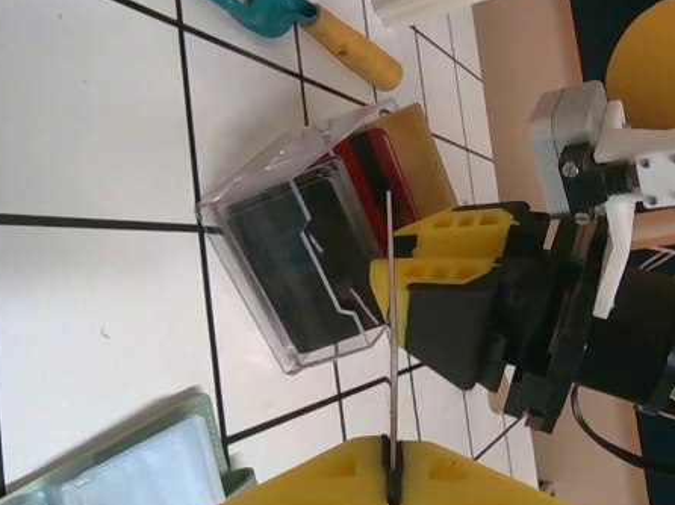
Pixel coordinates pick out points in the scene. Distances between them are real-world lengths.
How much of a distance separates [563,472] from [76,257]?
26.65 inches

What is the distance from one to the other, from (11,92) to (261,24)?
6.18 inches

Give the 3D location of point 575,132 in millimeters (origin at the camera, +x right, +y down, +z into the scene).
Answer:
(79, -40, 193)

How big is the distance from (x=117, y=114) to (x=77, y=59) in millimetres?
25

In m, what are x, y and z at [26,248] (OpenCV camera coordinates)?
(-0.108, -0.001, 0.216)

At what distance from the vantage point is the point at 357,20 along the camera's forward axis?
0.457 metres

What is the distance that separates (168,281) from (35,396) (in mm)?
73

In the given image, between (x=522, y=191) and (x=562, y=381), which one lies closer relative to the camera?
(x=562, y=381)

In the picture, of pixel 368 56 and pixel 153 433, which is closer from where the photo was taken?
pixel 153 433

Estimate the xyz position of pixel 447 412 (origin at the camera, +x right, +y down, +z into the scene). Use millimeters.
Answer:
(92, 133, 494)

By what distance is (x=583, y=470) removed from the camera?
71.0 cm

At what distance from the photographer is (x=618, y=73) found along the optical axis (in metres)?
0.695

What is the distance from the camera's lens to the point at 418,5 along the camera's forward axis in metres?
0.474

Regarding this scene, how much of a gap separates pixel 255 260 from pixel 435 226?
90 millimetres

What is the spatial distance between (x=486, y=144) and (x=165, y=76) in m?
0.494

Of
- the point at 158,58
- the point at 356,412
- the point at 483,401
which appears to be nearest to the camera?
the point at 158,58

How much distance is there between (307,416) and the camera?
336 mm

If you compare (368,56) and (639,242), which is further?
(639,242)

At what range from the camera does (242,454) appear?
0.950ft

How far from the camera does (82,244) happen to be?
23.5 cm

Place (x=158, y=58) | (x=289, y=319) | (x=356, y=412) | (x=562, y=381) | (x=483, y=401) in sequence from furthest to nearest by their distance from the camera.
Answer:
1. (x=483, y=401)
2. (x=356, y=412)
3. (x=289, y=319)
4. (x=158, y=58)
5. (x=562, y=381)

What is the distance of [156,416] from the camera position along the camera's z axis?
25.1 centimetres

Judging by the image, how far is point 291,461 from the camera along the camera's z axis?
0.318m
